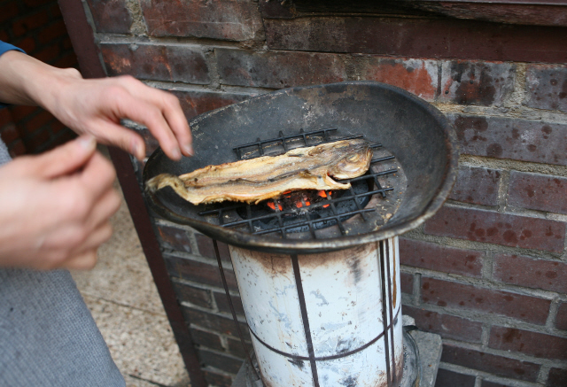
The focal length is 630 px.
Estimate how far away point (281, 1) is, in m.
0.888
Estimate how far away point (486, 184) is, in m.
0.912
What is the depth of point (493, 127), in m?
0.866
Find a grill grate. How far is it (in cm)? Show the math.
Position in the image: (326, 202)
Edge pixels: (198, 212), (397, 170)
Size in the image = √((397 - 198)² + (212 - 170)²) = 203 px
Real size ≈ 24.0 cm
Depth = focal length × real size / size in the image = 630 × 24.0 / 203 = 74.5 cm
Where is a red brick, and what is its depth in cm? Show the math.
Position in the image: (497, 228)
Edge pixels: (430, 220), (564, 236)
Size in the image = √((564 - 430)² + (236 - 220)²) = 135 px
Real size ≈ 20.2 cm
Depth = focal length × real size / size in the image = 630 × 20.2 / 135 = 94.3 cm
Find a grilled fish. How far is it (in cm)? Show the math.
Position in the image: (272, 174)
Edge pixels: (148, 189), (371, 158)
Size in the image = √((371 - 148)² + (189 - 158)²) = 225 px
Real size ≈ 26.9 cm
Depth = focal length × real size / size in the image = 630 × 26.9 / 225 = 75.3 cm
